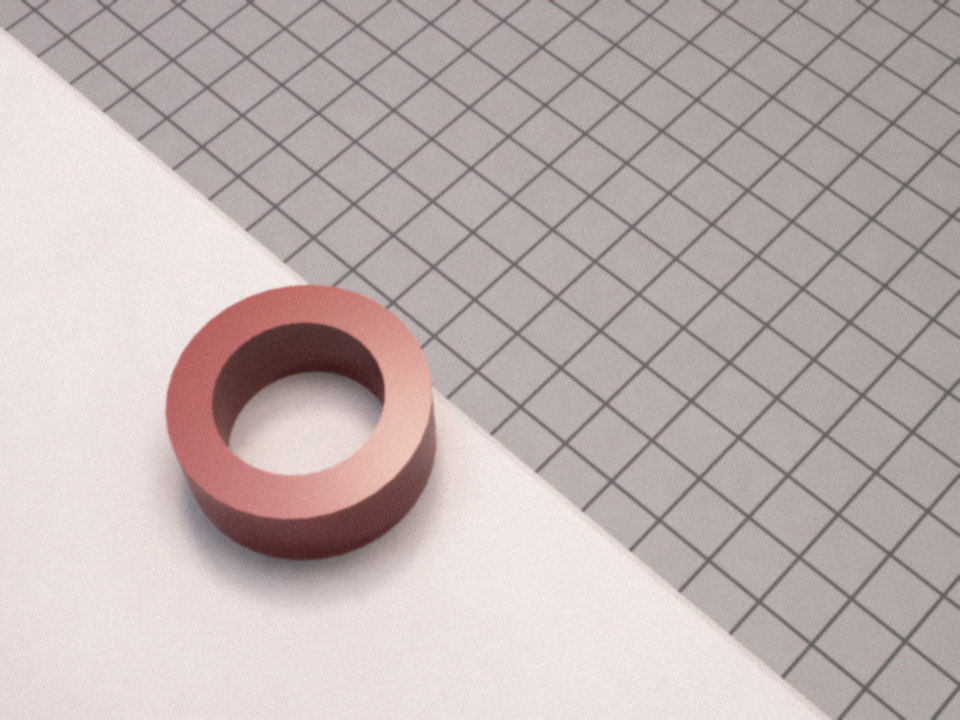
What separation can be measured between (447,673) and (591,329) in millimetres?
998

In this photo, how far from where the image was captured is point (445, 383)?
1238mm

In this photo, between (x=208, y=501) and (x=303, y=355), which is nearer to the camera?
(x=208, y=501)

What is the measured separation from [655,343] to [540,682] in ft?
3.263

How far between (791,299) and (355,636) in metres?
1.041

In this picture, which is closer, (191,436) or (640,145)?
(191,436)

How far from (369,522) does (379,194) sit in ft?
3.529

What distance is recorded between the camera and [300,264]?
130.0cm

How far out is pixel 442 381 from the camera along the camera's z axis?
4.066ft

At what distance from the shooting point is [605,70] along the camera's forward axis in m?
1.401

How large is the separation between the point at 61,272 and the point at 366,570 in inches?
3.72

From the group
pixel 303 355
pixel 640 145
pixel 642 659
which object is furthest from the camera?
pixel 640 145

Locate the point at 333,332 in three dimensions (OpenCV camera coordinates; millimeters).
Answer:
(-28, -5, 288)

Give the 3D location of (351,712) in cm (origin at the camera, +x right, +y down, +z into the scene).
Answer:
(-2.3, 6.2, 26.8)

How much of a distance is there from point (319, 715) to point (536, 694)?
0.127 feet

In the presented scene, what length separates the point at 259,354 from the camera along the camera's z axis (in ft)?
0.954

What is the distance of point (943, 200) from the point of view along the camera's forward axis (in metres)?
1.318

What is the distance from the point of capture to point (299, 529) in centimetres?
27.0

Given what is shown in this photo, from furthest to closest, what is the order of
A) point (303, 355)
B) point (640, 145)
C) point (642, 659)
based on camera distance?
point (640, 145) → point (303, 355) → point (642, 659)

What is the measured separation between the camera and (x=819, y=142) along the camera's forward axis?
53.27 inches

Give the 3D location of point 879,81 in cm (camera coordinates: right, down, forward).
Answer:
(36.6, -25.5, 138.7)

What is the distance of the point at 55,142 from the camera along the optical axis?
1.094ft
